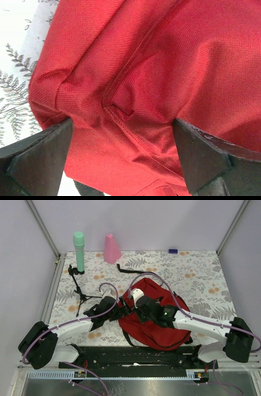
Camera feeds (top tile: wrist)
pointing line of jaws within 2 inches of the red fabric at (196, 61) nope
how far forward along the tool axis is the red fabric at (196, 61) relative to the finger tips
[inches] 0.9 inches
